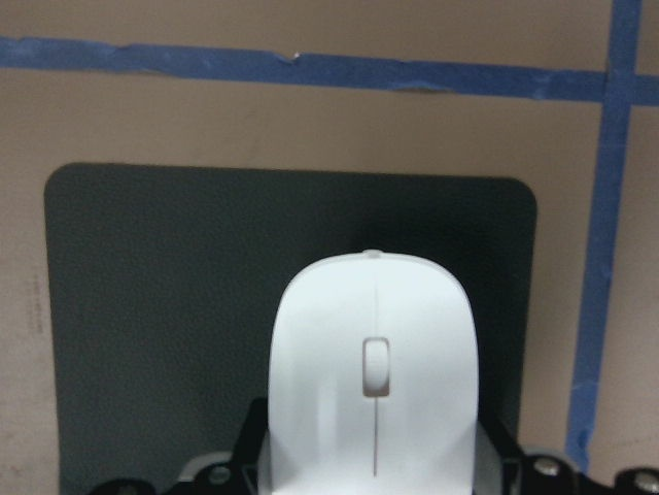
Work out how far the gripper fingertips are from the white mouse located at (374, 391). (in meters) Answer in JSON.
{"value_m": 0.03}
